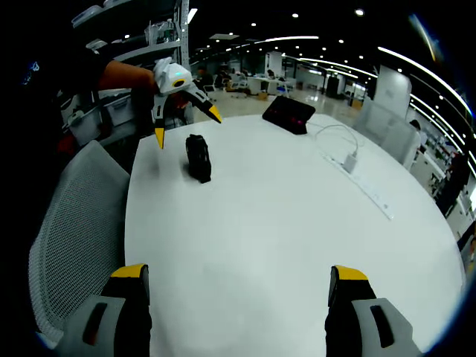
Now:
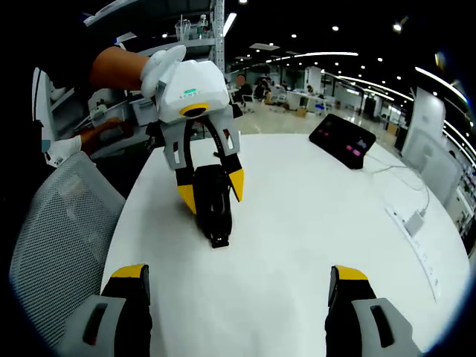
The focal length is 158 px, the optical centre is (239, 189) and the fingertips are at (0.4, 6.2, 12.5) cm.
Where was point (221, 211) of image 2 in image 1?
[204, 158]
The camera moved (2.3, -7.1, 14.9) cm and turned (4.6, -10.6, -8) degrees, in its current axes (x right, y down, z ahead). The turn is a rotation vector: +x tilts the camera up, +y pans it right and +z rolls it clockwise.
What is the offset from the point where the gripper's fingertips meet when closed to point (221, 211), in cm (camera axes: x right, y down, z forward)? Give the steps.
Match in image 1: (204, 158)
Lens distortion: small
Without the rotation = (204, 158) rotated by (-4.6, 10.6, 8) degrees = (238, 169)
Disparity in y = 169 - 211 = -42 px
Pixels from centre = 169 - 189 = -20 px
Depth = (focal length · move down - pixels from centre · move ahead) / disparity = (158 · (-7.1) - (-20) · 14.9) / (-42) = (-1121.8 - (-298)) / (-42) = -823.8 / (-42) = 19.6 cm
Right of the camera = (x - centre x) · depth / focal length = (221 - 239) · 19.6 / 158 = -2.2 cm
Down from the camera = (y - centre y) · depth / focal length = (211 - 189) · 19.6 / 158 = 2.7 cm
Offset = (right, down, depth) - fingertips = (-2.2, 2.7, 19.6) - (0.4, 6.2, 12.5) = (-2.6, -3.5, 7.1) cm
Would closing now pinch that exact spot? no
